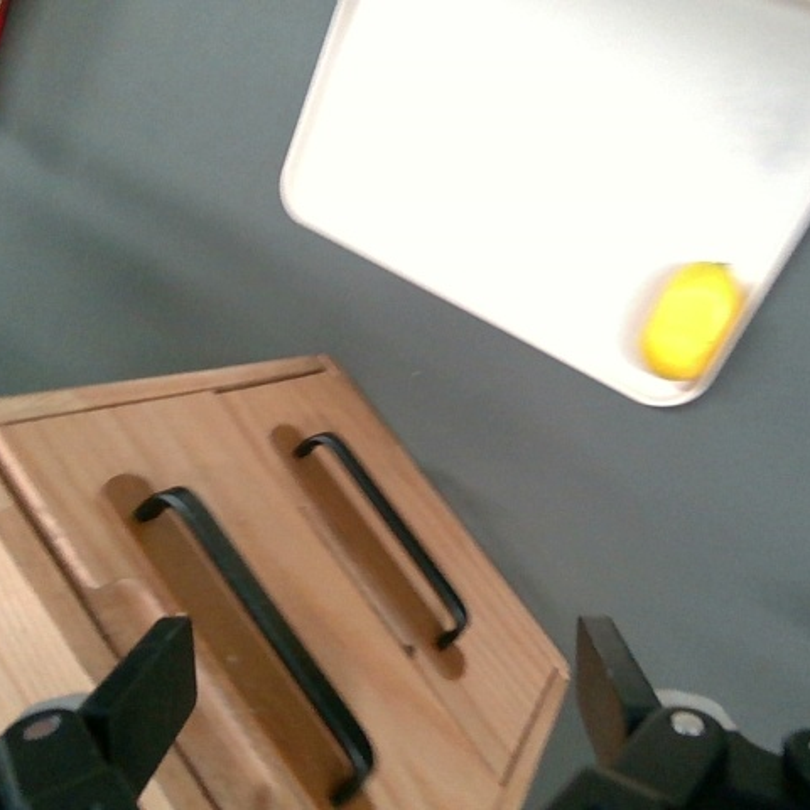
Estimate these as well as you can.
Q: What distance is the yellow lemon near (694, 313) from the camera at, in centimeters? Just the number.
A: 40.9
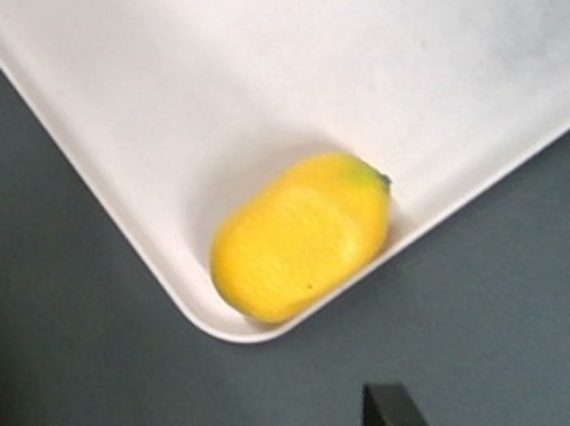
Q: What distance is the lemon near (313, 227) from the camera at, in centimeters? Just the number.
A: 31.2
